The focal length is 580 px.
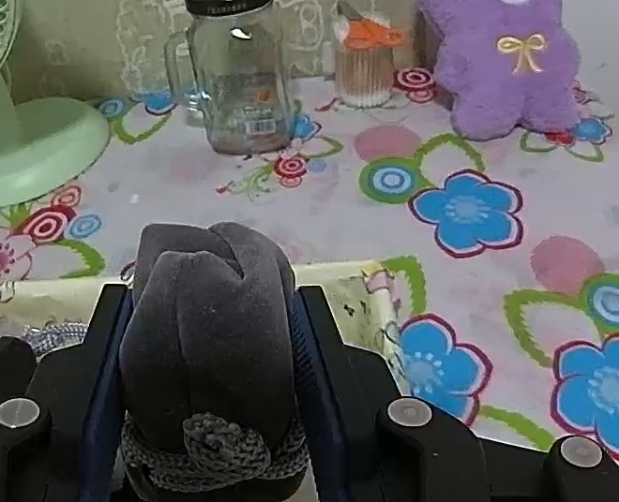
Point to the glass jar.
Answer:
(239, 79)

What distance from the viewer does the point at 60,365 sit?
8.9 centimetres

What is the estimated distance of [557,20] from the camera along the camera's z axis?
439 millimetres

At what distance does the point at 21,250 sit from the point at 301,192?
0.222 metres

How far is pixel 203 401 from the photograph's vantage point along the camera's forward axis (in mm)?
91

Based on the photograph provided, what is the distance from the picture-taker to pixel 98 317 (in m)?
0.102

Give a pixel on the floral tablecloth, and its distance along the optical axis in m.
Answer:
[497,266], 0.364 m

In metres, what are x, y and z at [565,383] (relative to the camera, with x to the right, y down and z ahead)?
(0.143, 0.077, 0.294)

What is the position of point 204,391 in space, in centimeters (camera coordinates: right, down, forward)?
(-1.6, 2.3, 9.1)

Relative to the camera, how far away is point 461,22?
1.446 feet

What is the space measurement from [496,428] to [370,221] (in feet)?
0.587

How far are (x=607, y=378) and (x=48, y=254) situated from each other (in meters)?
0.388

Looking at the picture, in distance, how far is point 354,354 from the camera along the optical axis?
0.329ft

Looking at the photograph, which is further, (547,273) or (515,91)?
(515,91)

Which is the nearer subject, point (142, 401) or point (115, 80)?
point (142, 401)

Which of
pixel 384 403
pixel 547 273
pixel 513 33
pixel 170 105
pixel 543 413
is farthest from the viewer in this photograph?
pixel 170 105

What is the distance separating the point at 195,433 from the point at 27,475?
28 millimetres

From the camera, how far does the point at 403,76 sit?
21.98 inches

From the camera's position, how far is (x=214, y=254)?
10.0cm

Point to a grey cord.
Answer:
(216, 449)
